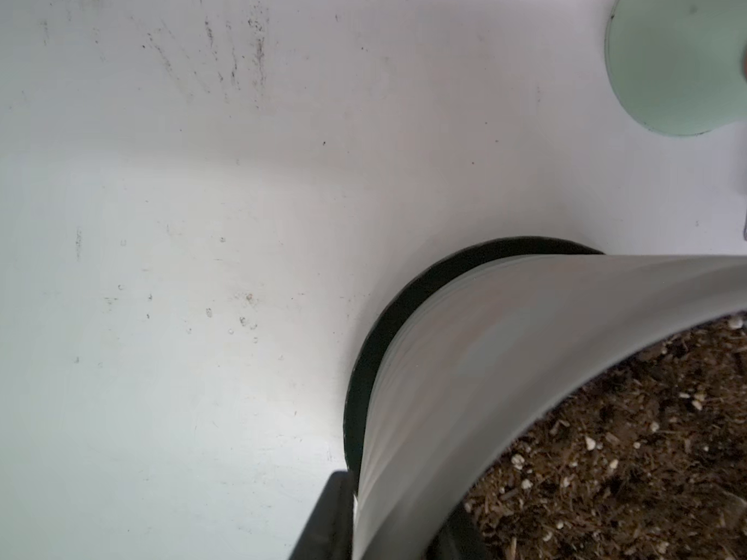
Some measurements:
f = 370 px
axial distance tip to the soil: 2.4 inches
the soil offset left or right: 5.5 inches to the right
